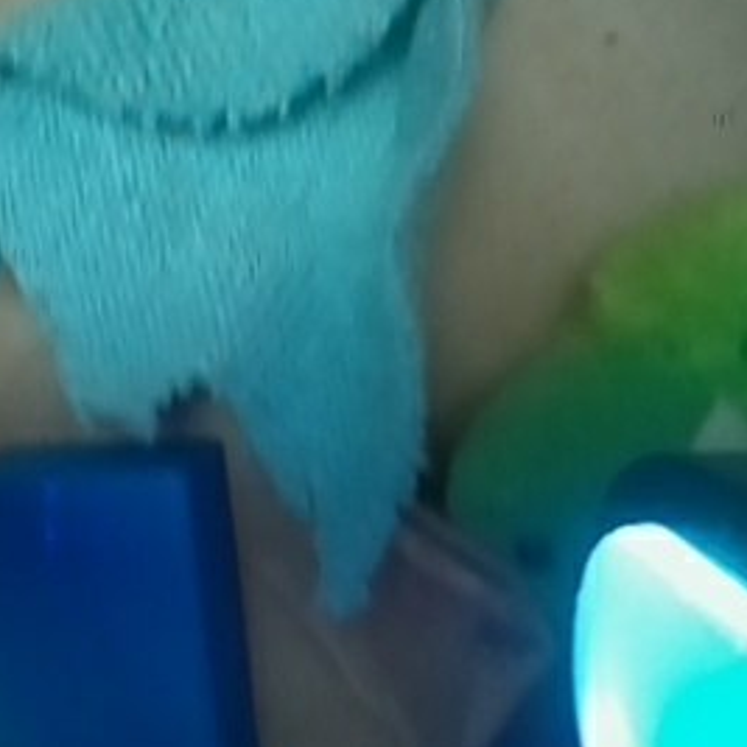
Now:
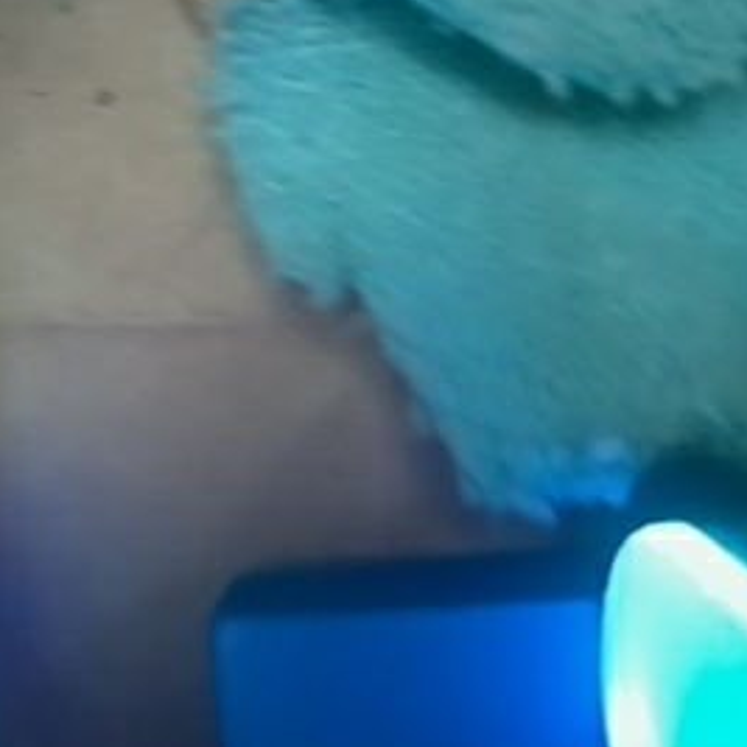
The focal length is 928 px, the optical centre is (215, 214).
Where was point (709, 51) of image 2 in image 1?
[267, 86]
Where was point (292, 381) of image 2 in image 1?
[13, 339]
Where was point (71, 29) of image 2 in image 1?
out of view
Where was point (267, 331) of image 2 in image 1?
out of view
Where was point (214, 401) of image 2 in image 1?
out of view
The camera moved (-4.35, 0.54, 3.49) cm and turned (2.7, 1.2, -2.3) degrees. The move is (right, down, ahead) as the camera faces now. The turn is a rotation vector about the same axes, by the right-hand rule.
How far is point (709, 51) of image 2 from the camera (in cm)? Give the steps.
Same point in image 1: (267, 86)
Lens distortion: too large to triangulate
Depth by eye: about 8.9 cm
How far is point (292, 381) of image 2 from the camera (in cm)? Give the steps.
Same point in image 1: (13, 339)
Lens distortion: small
With the camera's turn undone = (13, 339) rotated by (-2.7, -1.2, 2.3) degrees = (-15, 376)
Shift in x = -15 - 292 = -307 px
Pixels from centre = -15 - 215 = -230 px
Depth = (focal length * move right - pixels from centre * move ahead) / shift = (928 * (-4.35) - (-230) * 3.49) / (-307) = (-4036.8 - (-802.7)) / (-307) = -3234.1 / (-307) = 10.5 cm
